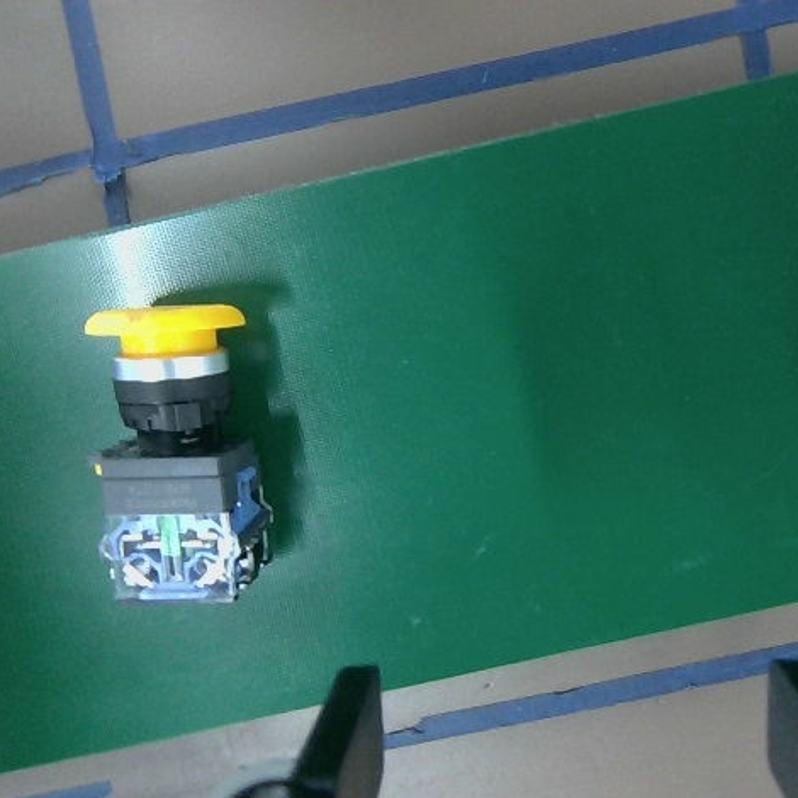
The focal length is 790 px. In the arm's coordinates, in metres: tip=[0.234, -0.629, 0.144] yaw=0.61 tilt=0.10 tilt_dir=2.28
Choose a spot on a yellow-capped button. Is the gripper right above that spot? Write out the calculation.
Yellow-capped button: pixel (160, 330)
Going straight down, the gripper lands at: (556, 600)
Offset right in the picture ≈ -0.105 m
Offset up in the picture ≈ 0.080 m
Picture right, in the arm's axes = (cos(yaw), sin(yaw)) = (cos(0.61), sin(0.61)) = (0.820, 0.573)
Picture up, in the arm's axes = (-sin(yaw), cos(yaw)) = (-0.573, 0.820)
Move = offset right × picture right + offset up × picture up = -0.105 × (0.820, 0.573) + 0.080 × (-0.573, 0.820) = (-0.132, 0.005) m
New position = tip + move = (0.234, -0.629) + (-0.132, 0.005) = (0.102, -0.624) m
Length of the move = √((-0.132)² + 0.005²) = 0.132 m
Lined up (within 0.02 m)? 0.132 ≥ 0.02, so no
